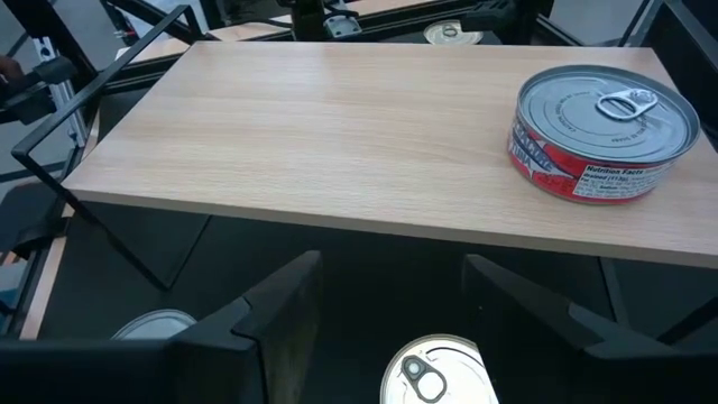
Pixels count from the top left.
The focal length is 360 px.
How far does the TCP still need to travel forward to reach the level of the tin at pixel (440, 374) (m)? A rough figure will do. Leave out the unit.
0.09
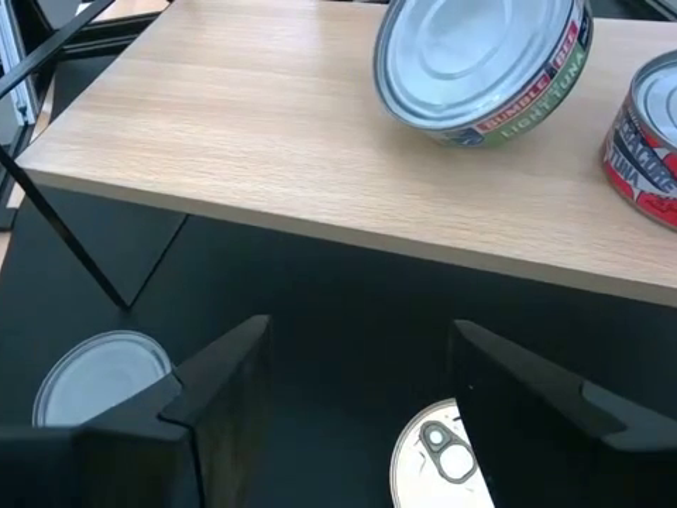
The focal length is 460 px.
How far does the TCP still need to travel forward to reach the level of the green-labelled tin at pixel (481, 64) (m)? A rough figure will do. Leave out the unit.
0.10
